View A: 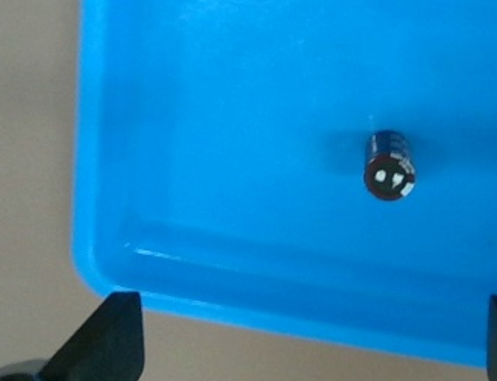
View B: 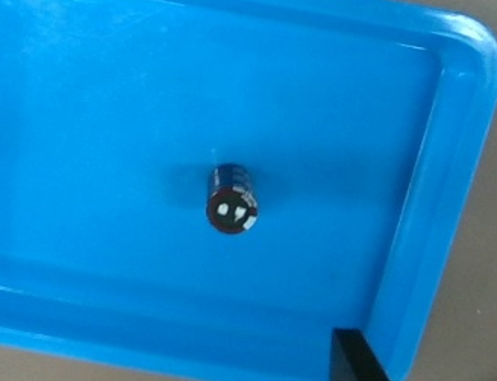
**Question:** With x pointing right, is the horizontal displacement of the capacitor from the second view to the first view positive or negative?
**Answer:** positive

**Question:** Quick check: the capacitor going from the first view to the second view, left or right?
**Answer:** left

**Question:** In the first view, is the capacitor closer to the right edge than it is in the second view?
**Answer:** yes

